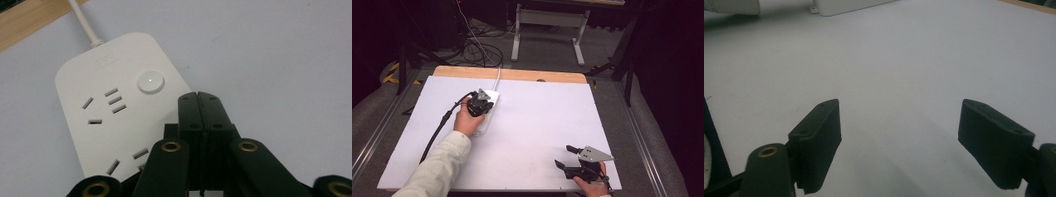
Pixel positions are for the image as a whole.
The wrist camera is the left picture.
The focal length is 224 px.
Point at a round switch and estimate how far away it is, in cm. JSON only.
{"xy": [150, 81], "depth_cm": 12.3}
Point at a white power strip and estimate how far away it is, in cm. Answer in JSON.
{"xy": [112, 110], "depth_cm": 11.9}
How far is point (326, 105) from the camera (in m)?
0.147
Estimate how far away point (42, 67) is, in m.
0.184
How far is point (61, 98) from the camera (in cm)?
12.7
